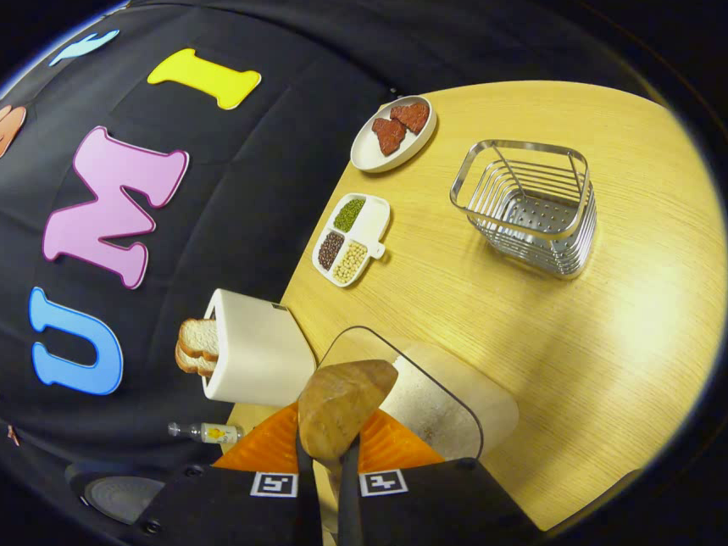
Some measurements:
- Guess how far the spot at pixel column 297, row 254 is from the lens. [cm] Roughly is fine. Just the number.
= 67
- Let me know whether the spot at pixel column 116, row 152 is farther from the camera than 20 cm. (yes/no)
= Yes.
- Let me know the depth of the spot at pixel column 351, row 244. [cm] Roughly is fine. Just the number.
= 43
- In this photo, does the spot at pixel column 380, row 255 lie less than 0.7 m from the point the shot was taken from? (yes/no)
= Yes.
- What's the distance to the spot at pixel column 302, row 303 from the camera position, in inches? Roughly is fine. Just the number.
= 20
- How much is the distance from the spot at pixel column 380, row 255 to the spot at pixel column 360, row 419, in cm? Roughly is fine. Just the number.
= 28
